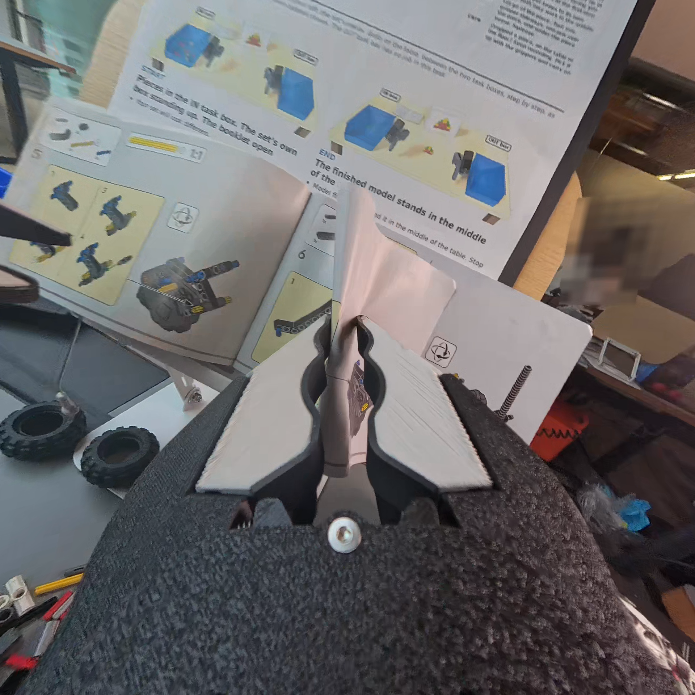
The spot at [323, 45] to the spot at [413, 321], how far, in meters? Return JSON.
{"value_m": 0.184}
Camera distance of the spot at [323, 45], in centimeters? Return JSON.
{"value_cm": 18.4}
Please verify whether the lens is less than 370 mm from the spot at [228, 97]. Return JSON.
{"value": true}
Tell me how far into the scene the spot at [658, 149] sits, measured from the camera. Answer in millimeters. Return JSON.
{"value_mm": 2911}
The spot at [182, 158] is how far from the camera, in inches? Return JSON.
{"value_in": 7.4}
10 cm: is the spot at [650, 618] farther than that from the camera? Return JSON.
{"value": true}
